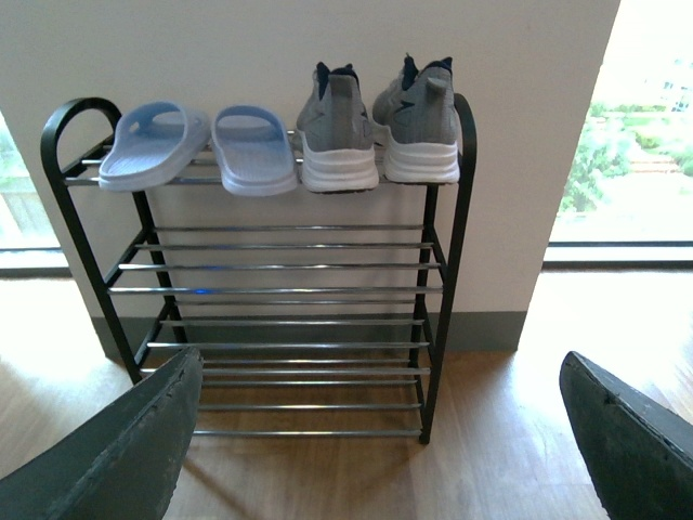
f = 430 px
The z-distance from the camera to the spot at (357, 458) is 78.0 centimeters.
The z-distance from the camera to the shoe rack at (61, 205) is 52.9 centimeters.
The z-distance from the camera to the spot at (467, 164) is 48.3 centimeters.
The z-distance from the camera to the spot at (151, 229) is 74.2 centimeters.
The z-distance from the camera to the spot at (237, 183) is 51.6 centimeters.
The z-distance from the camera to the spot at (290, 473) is 75.8 centimeters.
